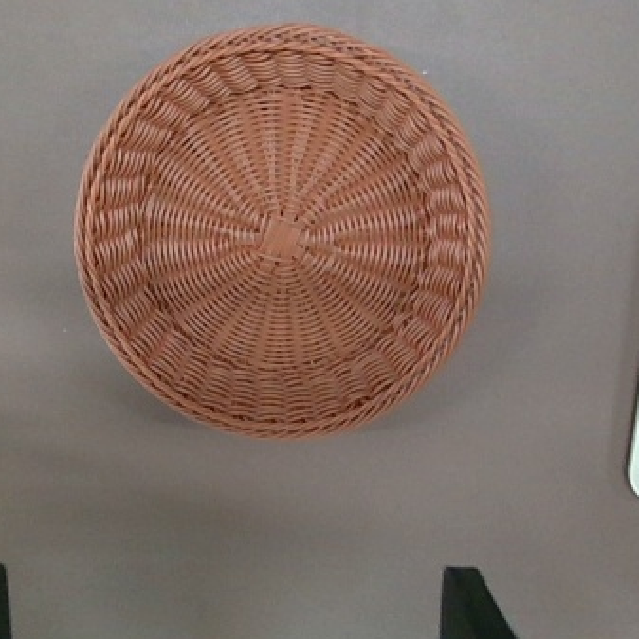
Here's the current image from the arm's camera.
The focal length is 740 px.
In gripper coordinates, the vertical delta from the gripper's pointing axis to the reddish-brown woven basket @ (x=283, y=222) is 7.5 cm up.
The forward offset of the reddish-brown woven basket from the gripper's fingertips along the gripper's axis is 40.9 cm.
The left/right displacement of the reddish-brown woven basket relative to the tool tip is 1.3 cm to the right.
